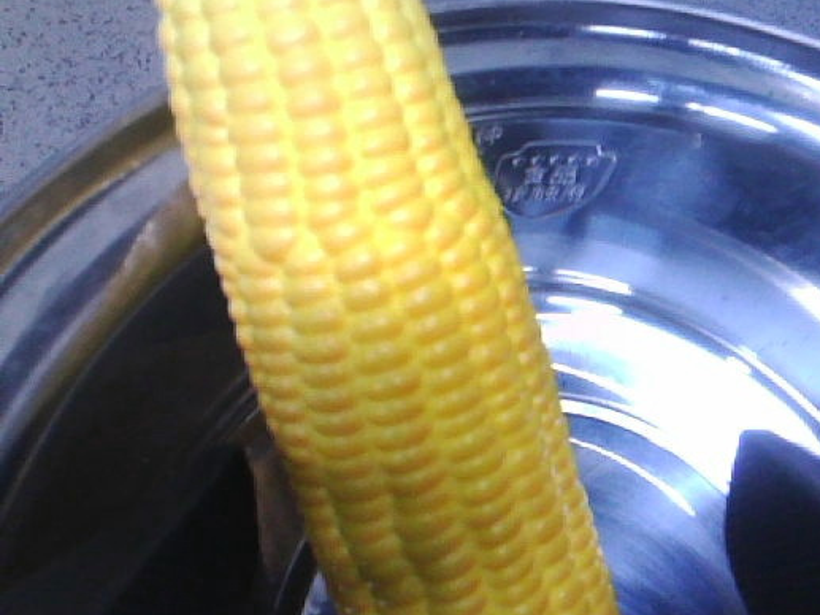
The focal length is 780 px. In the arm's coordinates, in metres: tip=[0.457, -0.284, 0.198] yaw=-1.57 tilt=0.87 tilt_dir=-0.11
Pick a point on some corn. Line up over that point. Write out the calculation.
Corn: pixel (368, 265)
Spot straight below the gripper: (490, 485)
Gap right in the image ≈ -0.021 m
Gap up in the image ≈ 0.022 m
Image right, in the arm's axes = (cos(yaw), sin(yaw)) = (cos(-1.57), sin(-1.57)) = (0.001, -1.000)
Image up, in the arm's axes = (-sin(yaw), cos(yaw)) = (1.000, 0.001)
Move = gap right × image right + gap up × image up = -0.021 × (0.001, -1.000) + 0.022 × (1.000, 0.001) = (0.022, 0.021) m
Goal = tip + move = (0.457, -0.284) + (0.022, 0.021) = (0.479, -0.263) m
Distance to move = √(0.022² + 0.021²) = 0.030 m
Lined up before moving (within 0.02 m)? 0.030 ≥ 0.02, so no
